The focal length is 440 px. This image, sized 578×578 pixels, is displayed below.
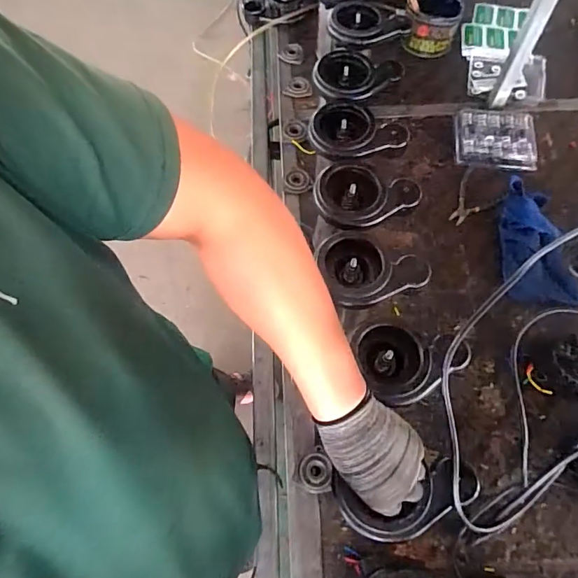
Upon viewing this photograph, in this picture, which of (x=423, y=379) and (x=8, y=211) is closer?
(x=8, y=211)

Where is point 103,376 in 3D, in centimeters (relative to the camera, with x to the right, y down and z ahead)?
(-10.8, 5.1, 25.6)

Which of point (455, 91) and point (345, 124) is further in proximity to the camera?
point (455, 91)

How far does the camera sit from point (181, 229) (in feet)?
1.18

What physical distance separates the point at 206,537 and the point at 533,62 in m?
1.19

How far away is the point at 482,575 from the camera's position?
0.64m

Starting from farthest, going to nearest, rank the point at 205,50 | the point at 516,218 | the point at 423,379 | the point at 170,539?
the point at 205,50 > the point at 516,218 > the point at 423,379 > the point at 170,539

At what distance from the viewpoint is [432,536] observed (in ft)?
2.19

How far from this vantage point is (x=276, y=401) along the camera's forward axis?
74.6cm

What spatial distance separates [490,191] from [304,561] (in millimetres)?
749

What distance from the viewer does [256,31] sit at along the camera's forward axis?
3.726 ft

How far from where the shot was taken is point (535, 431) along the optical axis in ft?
2.38

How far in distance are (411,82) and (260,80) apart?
372mm

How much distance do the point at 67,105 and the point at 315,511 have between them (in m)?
0.65

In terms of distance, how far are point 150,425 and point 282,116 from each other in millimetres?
898

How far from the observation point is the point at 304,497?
0.68m

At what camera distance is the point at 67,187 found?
0.26 metres

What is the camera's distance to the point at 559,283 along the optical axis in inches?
31.95

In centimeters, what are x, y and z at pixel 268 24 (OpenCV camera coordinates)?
(-5.3, -67.4, 112.3)

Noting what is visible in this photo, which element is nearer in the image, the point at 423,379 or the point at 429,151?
the point at 423,379

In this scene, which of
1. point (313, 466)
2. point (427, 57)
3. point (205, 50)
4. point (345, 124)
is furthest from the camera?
point (205, 50)

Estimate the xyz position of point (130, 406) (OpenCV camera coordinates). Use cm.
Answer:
(-9.8, 7.3, 27.3)

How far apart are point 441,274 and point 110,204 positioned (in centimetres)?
70.5
